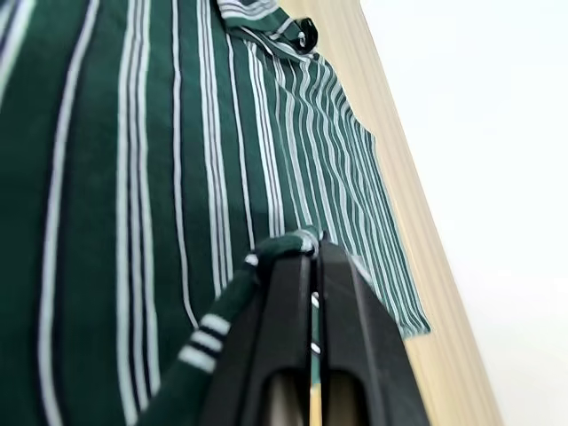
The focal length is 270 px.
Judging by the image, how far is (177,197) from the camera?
13.1 cm

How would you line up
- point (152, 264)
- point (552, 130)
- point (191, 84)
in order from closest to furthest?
point (152, 264) < point (191, 84) < point (552, 130)

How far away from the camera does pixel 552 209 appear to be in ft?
1.75

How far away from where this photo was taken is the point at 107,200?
0.11m

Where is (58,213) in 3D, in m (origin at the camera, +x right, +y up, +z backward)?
(-0.083, 0.005, -0.096)

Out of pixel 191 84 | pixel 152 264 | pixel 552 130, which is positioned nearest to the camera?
pixel 152 264

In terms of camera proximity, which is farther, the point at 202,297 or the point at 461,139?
the point at 461,139

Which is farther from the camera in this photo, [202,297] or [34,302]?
[202,297]

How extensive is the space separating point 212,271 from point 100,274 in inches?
1.90

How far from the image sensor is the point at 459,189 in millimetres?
615

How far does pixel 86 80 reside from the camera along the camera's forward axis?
116 millimetres

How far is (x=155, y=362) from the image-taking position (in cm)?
10.7

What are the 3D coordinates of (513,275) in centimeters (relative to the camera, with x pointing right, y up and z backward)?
(47.5, -10.0, -57.1)

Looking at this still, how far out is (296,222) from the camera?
20.5cm

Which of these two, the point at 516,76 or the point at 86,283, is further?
the point at 516,76

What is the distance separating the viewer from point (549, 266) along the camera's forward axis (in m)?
0.54

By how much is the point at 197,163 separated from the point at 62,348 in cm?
9.8

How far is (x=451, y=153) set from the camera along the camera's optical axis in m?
0.62

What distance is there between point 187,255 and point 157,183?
3.6 cm

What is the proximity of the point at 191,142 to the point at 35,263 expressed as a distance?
0.287 ft

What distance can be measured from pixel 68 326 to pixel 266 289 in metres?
0.07

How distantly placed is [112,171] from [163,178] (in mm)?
21

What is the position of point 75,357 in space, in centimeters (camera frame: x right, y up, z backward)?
(-7.2, -4.4, -9.1)
